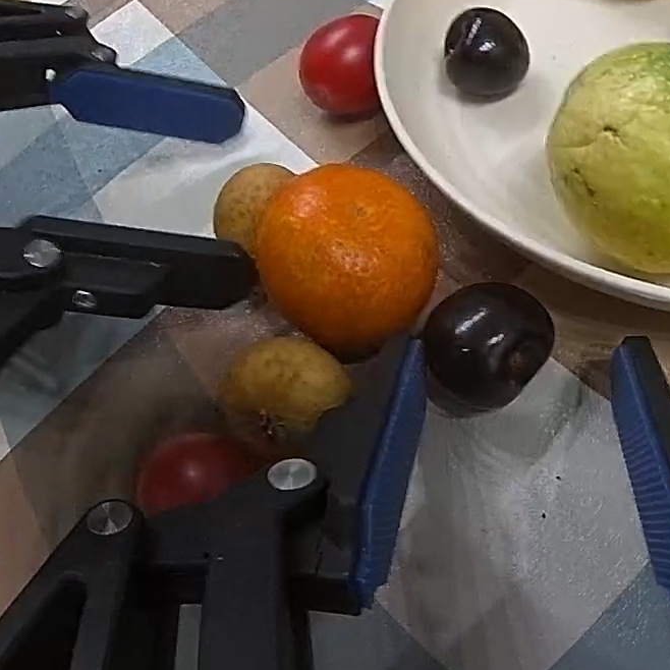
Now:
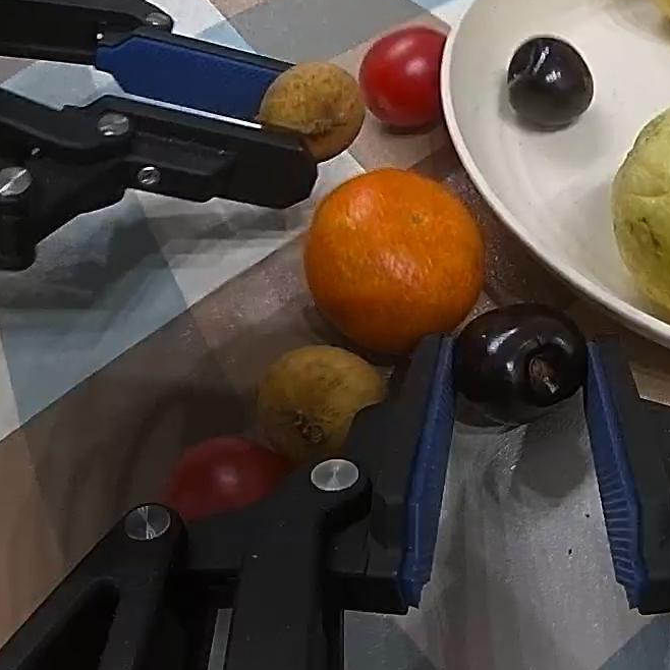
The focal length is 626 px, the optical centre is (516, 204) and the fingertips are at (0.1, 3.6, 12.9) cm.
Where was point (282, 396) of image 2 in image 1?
[244, 394]
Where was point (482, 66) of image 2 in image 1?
[417, 45]
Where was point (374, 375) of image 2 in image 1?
[333, 366]
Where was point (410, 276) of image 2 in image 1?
[360, 268]
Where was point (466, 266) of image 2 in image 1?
[417, 252]
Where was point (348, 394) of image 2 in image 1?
[308, 389]
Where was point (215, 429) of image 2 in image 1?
[184, 424]
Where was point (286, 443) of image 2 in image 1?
[251, 440]
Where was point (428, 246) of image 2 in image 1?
[374, 236]
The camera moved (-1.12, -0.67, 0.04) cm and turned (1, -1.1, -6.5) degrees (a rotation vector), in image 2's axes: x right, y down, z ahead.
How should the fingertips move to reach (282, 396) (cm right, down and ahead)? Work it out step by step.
Same point in image 1: (244, 394)
Lens distortion: too large to triangulate
Depth ≈ 11.9 cm
Right of the camera ≈ -4.9 cm
Down from the camera ≈ 4.0 cm
Offset = (right, down, depth) - fingertips = (-4.9, 4.0, 11.9) - (0.1, 3.6, 12.9) = (-5.0, 0.4, -1.0) cm
Is that point where the fingertips would close? maybe
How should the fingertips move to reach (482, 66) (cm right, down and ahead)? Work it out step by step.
Same point in image 1: (417, 45)
Lens distortion: small
With the camera's turn undone = (417, 45) rotated by (-1, 1.1, 6.5) degrees = (448, 48)
Parallax in x = 448 - 482 = -34 px
Pixels from centre = 448 - 516 = -68 px
Depth = (focal length × move right - pixels from centre × move ahead) / parallax = (626 × (-1.12) - (-68) × 0.04) / (-34) = (-701.12 - (-2.72)) / (-34) = -698.4 / (-34) = 20.5 cm
Right of the camera = (x - centre x) × depth / focal length = (482 - 516) × 20.5 / 626 = -1.1 cm
Down from the camera = (y - centre y) × depth / focal length = (66 - 204) × 20.5 / 626 = -4.5 cm
Offset = (right, down, depth) - fingertips = (-1.1, -4.5, 20.5) - (0.1, 3.6, 12.9) = (-1.2, -8.1, 7.6) cm
Is that point where the fingertips would close? no
